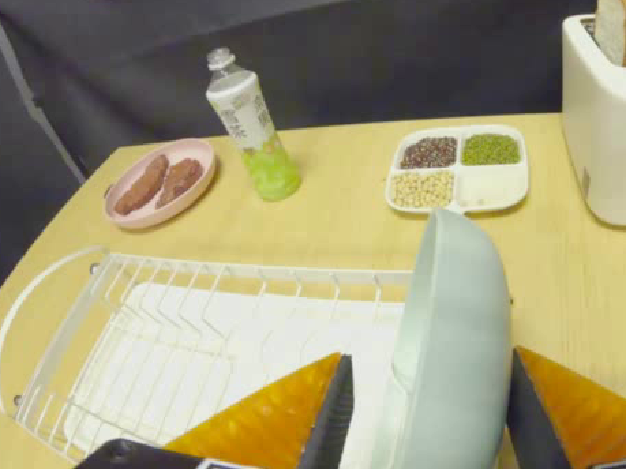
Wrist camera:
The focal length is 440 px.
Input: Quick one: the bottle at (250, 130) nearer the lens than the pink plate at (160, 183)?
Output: Yes.
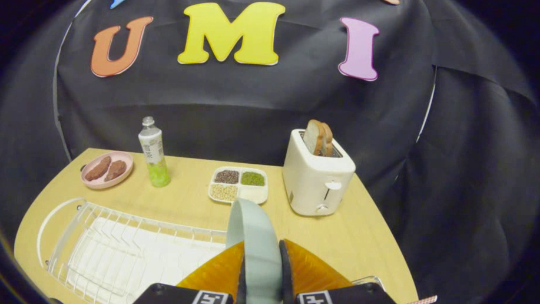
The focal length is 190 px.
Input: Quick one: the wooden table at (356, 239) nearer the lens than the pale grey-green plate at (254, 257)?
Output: No.
